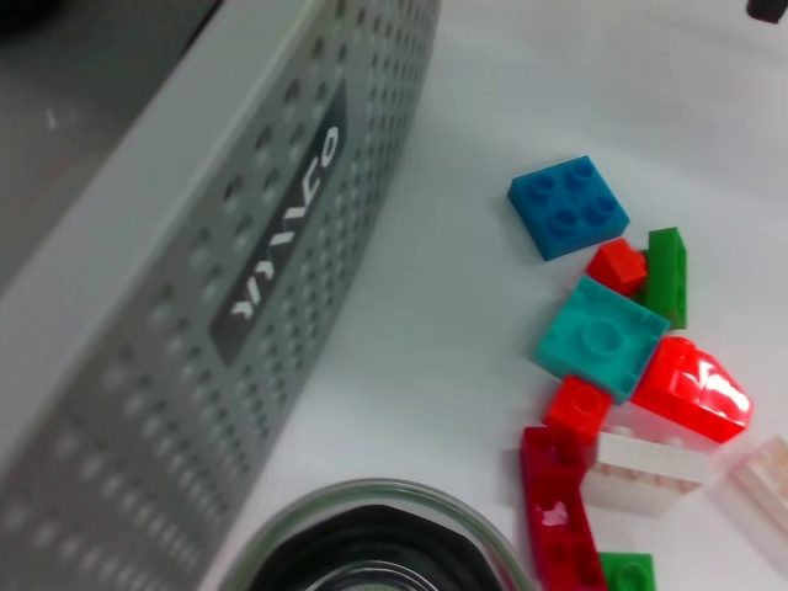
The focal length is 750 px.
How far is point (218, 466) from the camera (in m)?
0.159
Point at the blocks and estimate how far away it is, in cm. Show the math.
Pixel: (602, 337)
Edge pixels: (555, 316), (645, 367)
Size in pixels = sqrt((645 - 555)^2 + (367 - 316)^2) = 103 px
Real size ≈ 3.1 cm
Distance from the camera = focal length * real size / size in pixels = 750 * 3.1 / 103 = 22.6 cm
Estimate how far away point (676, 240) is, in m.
0.251
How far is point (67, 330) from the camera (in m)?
0.071
